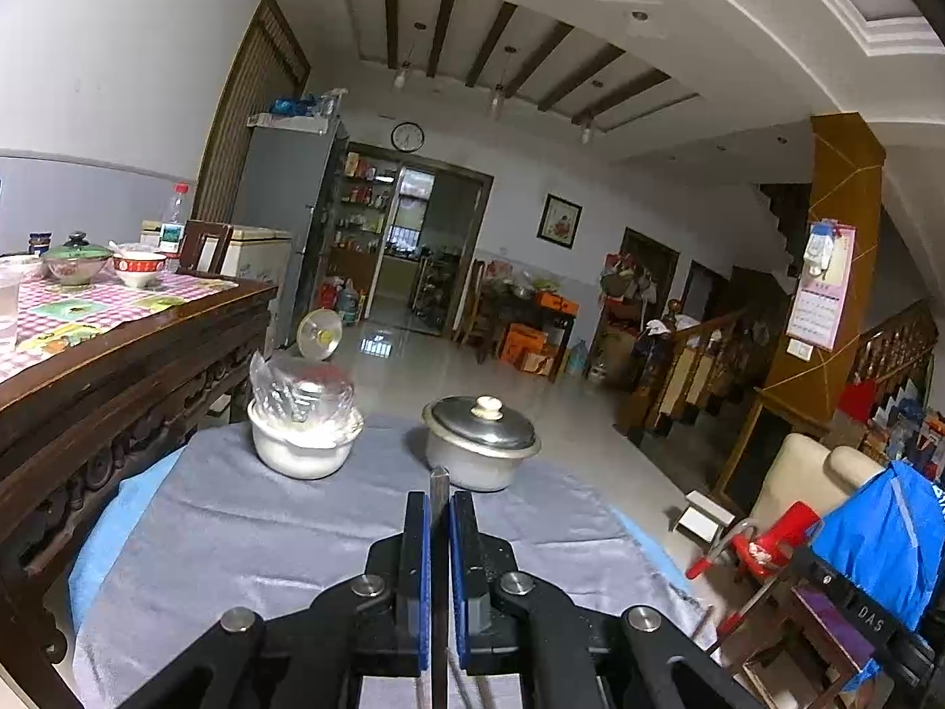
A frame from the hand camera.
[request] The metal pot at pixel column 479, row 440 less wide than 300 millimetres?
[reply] Yes.
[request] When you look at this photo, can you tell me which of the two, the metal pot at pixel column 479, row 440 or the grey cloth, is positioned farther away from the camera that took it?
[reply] The metal pot.
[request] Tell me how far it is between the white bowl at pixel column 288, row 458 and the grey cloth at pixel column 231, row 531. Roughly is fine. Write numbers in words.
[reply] One hundred fifty-one millimetres.
